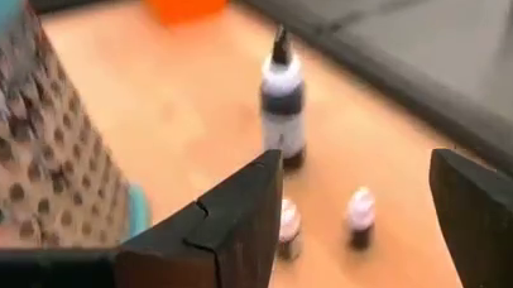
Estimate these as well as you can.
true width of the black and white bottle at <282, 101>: 0.031m.
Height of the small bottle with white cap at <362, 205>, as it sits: 0.024m.
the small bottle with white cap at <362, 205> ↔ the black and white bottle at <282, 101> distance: 0.092m.
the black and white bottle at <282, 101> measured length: 0.107m.
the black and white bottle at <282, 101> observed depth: 0.300m.
